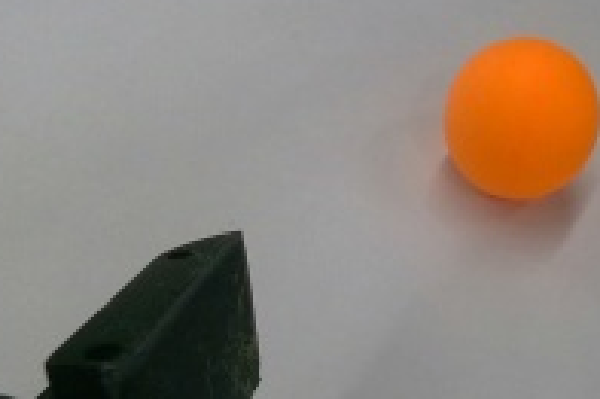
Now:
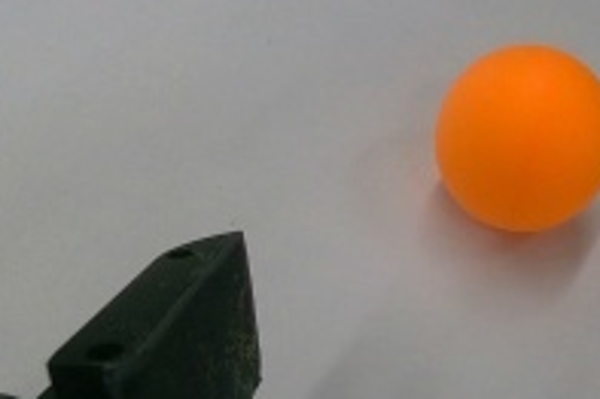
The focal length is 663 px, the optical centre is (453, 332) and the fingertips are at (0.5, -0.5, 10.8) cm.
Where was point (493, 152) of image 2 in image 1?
[493, 127]
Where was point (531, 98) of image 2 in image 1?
[527, 84]
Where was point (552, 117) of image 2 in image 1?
[545, 100]
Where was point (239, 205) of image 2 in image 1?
[256, 187]
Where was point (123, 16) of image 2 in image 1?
[151, 17]
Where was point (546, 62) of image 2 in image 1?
[540, 52]
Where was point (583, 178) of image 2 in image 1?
[571, 153]
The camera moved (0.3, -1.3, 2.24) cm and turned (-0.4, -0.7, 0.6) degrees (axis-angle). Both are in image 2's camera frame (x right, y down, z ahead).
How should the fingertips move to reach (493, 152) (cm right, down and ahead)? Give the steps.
Same point in image 1: (493, 127)
Lens distortion: small
Corrected for the turn = (493, 127) rotated by (0.4, 0.7, -0.6) degrees = (499, 121)
Parallax in y = 121 - 152 = -31 px
Pixels from centre = 121 - 332 = -211 px
Depth = (focal length · move down - pixels from centre · move ahead) / parallax = (663 · (-1.3) - (-211) · 2.24) / (-31) = (-861.9 - (-472.64)) / (-31) = -389.26 / (-31) = 12.6 cm
Right of the camera = (x - centre x) · depth / focal length = (493 - 453) · 12.6 / 663 = 0.8 cm
Down from the camera = (y - centre y) · depth / focal length = (152 - 332) · 12.6 / 663 = -3.4 cm
From the fingertips = (right, down, depth) - fingertips = (0.8, -3.4, 12.6) - (0.5, -0.5, 10.8) = (0.3, -2.9, 1.8) cm
Between the fingers? no
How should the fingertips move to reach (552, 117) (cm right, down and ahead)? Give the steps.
Same point in image 1: (545, 100)
Lens distortion: small
Corrected for the turn = (545, 100) rotated by (0.4, 0.7, -0.6) degrees = (551, 93)
Parallax in y = 93 - 117 = -24 px
Pixels from centre = 93 - 332 = -239 px
Depth = (focal length · move down - pixels from centre · move ahead) / parallax = (663 · (-1.3) - (-239) · 2.24) / (-24) = (-861.9 - (-535.36)) / (-24) = -326.54 / (-24) = 13.6 cm
Right of the camera = (x - centre x) · depth / focal length = (552 - 453) · 13.6 / 663 = 2.0 cm
Down from the camera = (y - centre y) · depth / focal length = (117 - 332) · 13.6 / 663 = -4.4 cm
From the fingertips = (right, down, depth) - fingertips = (2.0, -4.4, 13.6) - (0.5, -0.5, 10.8) = (1.5, -3.9, 2.8) cm
Between the fingers? no
